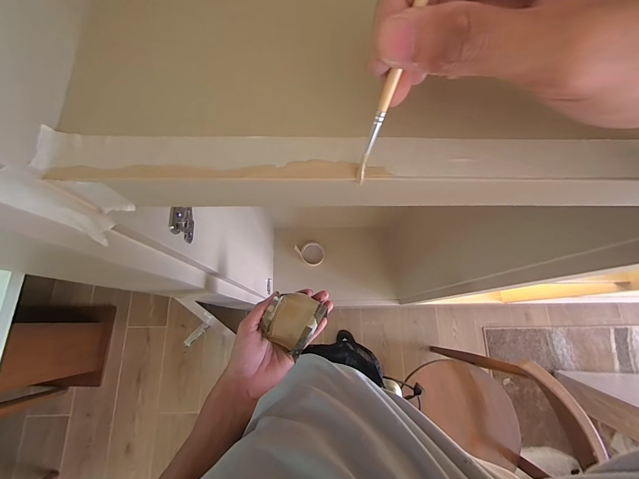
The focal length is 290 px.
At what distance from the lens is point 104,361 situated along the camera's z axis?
138.7 centimetres

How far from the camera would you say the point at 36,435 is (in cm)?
128.6

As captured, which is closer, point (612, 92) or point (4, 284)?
point (612, 92)

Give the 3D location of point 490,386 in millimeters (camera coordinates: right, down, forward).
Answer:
(649, 556, 1111)

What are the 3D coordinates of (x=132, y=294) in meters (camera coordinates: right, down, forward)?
(-0.936, 0.275, 1.473)

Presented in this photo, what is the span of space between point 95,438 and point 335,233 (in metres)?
1.419

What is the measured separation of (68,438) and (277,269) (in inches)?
50.01

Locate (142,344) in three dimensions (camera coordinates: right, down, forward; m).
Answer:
(-0.865, 0.517, 1.437)

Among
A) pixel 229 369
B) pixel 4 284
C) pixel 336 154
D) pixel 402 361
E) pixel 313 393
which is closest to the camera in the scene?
pixel 336 154

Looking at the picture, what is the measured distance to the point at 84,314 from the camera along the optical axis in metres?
1.495

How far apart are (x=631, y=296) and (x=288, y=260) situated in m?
1.392

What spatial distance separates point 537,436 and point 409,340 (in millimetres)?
753

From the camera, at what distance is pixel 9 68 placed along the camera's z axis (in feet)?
0.492

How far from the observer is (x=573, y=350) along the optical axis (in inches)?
59.60

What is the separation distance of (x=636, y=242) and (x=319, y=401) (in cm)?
41.1

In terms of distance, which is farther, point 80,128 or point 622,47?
point 80,128

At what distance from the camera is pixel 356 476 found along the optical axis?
265 mm

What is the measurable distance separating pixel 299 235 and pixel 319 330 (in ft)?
2.249

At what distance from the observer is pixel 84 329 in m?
1.405

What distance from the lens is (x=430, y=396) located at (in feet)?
3.486

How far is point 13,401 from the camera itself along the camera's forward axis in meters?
1.229

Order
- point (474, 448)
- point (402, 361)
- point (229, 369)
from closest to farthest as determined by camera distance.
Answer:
point (229, 369)
point (474, 448)
point (402, 361)
